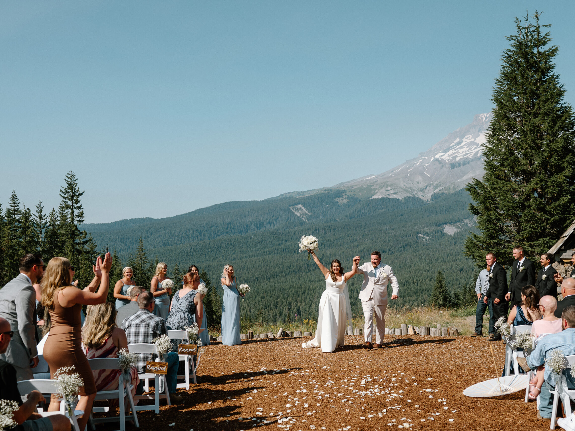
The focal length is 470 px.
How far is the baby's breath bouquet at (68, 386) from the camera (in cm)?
386.5
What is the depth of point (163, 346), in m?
5.766
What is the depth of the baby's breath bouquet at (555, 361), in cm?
432.8
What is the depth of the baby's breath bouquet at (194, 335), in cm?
719.9
